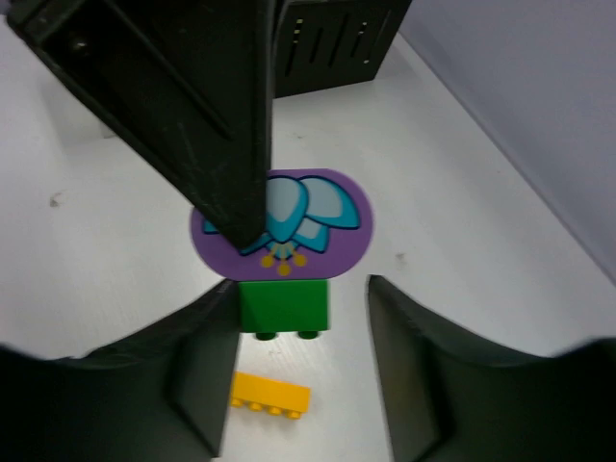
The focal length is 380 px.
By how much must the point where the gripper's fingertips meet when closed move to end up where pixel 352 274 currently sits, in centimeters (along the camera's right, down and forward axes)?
(5.0, 2.7, 24.9)

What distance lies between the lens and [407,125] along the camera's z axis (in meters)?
0.53

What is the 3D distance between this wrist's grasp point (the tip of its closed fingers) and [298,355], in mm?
217

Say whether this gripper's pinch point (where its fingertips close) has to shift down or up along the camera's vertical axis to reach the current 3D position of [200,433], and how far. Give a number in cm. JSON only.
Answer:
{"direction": "down", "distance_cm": 2.9}

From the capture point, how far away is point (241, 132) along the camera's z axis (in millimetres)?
116

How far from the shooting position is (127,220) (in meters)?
0.37

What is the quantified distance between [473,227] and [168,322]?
0.45m

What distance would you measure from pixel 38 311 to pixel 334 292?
26.2 centimetres

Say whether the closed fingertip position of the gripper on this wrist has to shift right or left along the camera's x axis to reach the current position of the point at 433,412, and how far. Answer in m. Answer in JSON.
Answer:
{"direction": "right", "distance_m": 0.024}

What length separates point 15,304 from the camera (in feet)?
1.02

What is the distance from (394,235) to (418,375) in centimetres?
36.3

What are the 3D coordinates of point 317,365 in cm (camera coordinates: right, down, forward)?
(1.1, 12.4, 34.5)

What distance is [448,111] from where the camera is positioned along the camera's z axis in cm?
56.7

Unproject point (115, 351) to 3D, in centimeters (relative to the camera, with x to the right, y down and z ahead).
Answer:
(-3.8, 2.4, 7.5)

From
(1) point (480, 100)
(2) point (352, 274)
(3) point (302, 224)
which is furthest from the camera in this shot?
(1) point (480, 100)

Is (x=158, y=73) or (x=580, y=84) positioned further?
(x=580, y=84)

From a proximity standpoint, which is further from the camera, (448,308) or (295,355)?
(448,308)

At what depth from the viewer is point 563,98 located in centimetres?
48.7

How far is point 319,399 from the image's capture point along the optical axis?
0.33 metres

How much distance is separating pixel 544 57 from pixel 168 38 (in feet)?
1.80

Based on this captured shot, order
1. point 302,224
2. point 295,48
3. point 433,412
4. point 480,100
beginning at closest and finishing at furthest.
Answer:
point 433,412
point 302,224
point 295,48
point 480,100

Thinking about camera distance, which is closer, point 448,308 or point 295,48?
point 448,308

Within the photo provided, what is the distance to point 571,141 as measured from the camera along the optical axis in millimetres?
495

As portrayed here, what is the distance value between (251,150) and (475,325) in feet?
1.21

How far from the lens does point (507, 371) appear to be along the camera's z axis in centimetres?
4.4

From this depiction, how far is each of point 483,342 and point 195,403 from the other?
6.7 cm

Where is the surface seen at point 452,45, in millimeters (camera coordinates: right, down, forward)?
(236, -293, 599)
